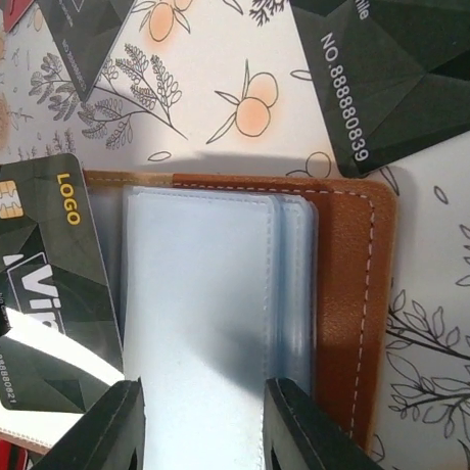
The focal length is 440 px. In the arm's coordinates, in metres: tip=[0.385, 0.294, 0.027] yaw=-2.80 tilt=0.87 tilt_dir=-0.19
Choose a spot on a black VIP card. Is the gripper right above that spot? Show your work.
Black VIP card: pixel (10, 209)
Where the gripper would land: (241, 391)
Error right in the image ≈ -0.070 m
Error up in the image ≈ 0.044 m
Image right, in the arm's axes = (cos(yaw), sin(yaw)) = (cos(-2.80), sin(-2.80)) = (-0.942, -0.335)
Image up, in the arm's axes = (-sin(yaw), cos(yaw)) = (0.335, -0.942)
Move = error right × image right + error up × image up = -0.070 × (-0.942, -0.335) + 0.044 × (0.335, -0.942) = (0.081, -0.018) m
Goal = tip + move = (0.385, 0.294) + (0.081, -0.018) = (0.466, 0.276) m
Distance to move = √(0.081² + (-0.018)²) = 0.083 m
Lined up (within 0.02 m)? 0.083 ≥ 0.02, so no
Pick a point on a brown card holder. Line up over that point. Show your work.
Brown card holder: pixel (354, 202)
Where the gripper would land: (241, 391)
Error right in the image ≈ 0.026 m
Error up in the image ≈ 0.043 m
Image right, in the arm's axes = (cos(yaw), sin(yaw)) = (cos(-2.80), sin(-2.80)) = (-0.942, -0.335)
Image up, in the arm's axes = (-sin(yaw), cos(yaw)) = (0.335, -0.942)
Move = error right × image right + error up × image up = 0.026 × (-0.942, -0.335) + 0.043 × (0.335, -0.942) = (-0.010, -0.049) m
Goal = tip + move = (0.385, 0.294) + (-0.010, -0.049) = (0.375, 0.245) m
Distance to move = √((-0.010)² + (-0.049)²) = 0.050 m
Already lined up (within 0.02 m)? 0.050 ≥ 0.02, so no
